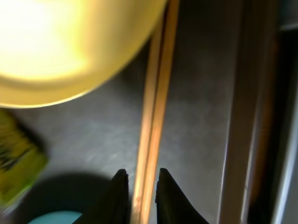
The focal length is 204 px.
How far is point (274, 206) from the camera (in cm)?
13.1
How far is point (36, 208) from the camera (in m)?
0.17
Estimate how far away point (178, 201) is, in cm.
6.7
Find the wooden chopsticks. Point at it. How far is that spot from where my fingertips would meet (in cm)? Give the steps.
Where the fingertips would meet: pixel (140, 187), depth ≈ 9.5 cm
Wooden chopsticks: pixel (154, 106), depth ≈ 14.5 cm
Forward = object depth − fingertip depth = 14.5 − 9.5 = 5.0 cm
Right of the fingertips ≈ 1.0 cm
Down from the fingertips ≈ -3.8 cm
Total distance = √(forward² + right² + down²) = √(5.0² + 1.0² + (-3.8)²) = 6.4 cm
